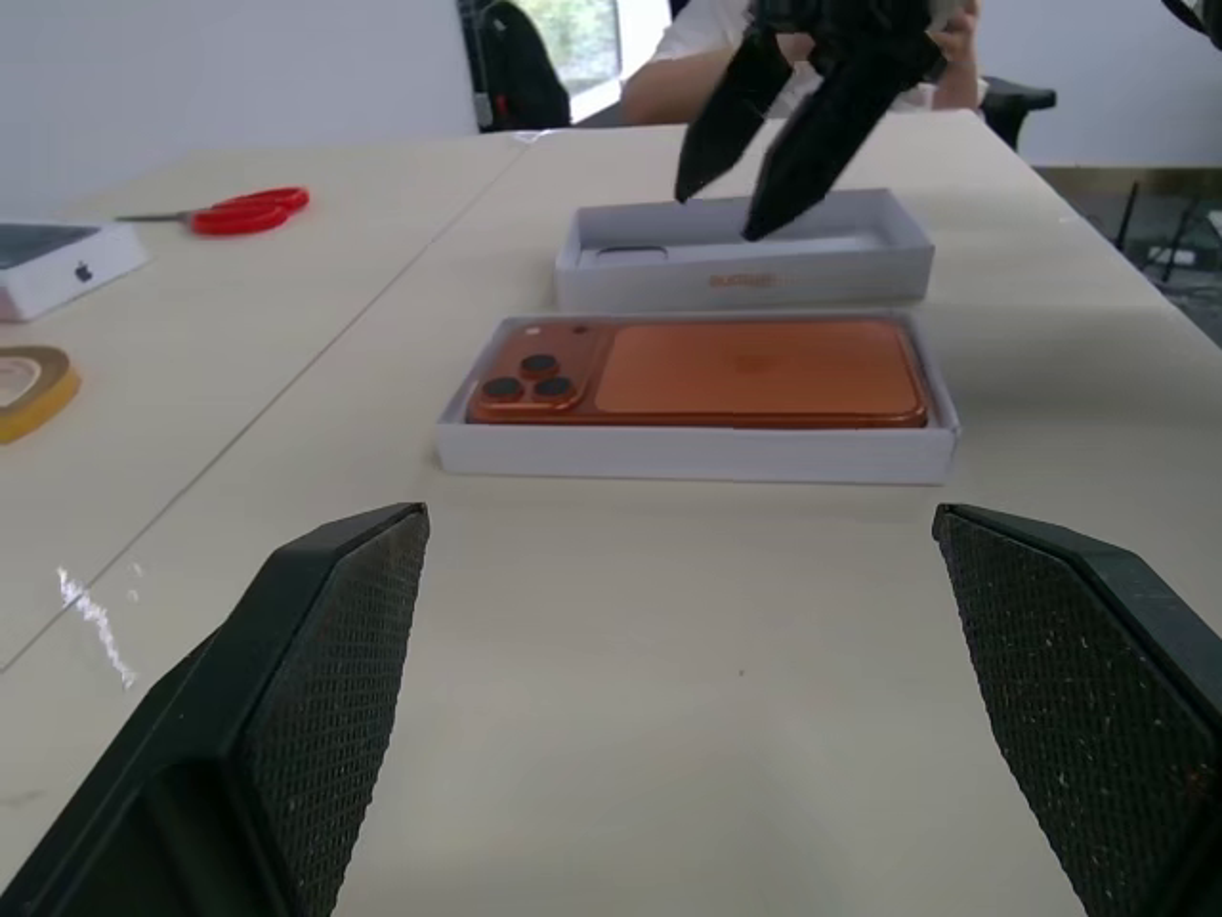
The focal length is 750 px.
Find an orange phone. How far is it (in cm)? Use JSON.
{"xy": [791, 373], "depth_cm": 26.7}
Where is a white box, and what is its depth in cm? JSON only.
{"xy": [684, 276], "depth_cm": 36.5}
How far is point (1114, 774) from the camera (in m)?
0.067
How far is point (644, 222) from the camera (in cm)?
42.3
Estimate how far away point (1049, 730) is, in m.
0.077
